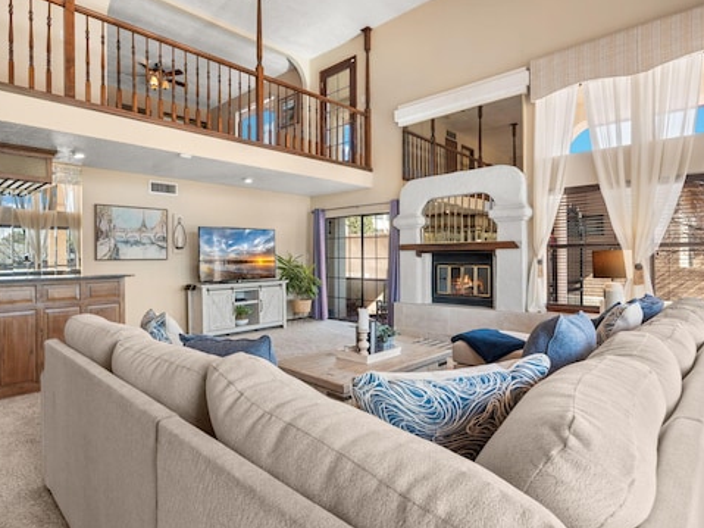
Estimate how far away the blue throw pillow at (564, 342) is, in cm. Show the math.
Opposite edges: (522, 355), (593, 323)
True size: about 32.2 cm
Size in the image = sqrt((593 - 522)^2 + (355 - 323)^2) = 78 px
Focal length: about 430 px
Depth = focal length * true size / size in the image = 430 * 32.2 / 78 = 177.5 cm
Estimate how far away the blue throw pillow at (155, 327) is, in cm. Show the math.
Opposite edges: (140, 325), (169, 325)
True size: about 13.4 cm
Size in the image = 169 - 140 = 29 px
Depth = focal length * true size / size in the image = 430 * 13.4 / 29 = 198.7 cm
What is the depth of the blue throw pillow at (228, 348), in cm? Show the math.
Opposite edges: (179, 337), (273, 350)
True size: about 35.3 cm
Size in the image = sqrt((273 - 179)^2 + (350 - 337)^2) = 95 px
Depth = focal length * true size / size in the image = 430 * 35.3 / 95 = 159.8 cm
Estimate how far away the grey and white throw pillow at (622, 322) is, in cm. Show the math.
Opposite edges: (596, 330), (642, 309)
True size: about 25.1 cm
Size in the image = sqrt((642 - 596)^2 + (330 - 309)^2) = 51 px
Depth = focal length * true size / size in the image = 430 * 25.1 / 51 = 211.6 cm
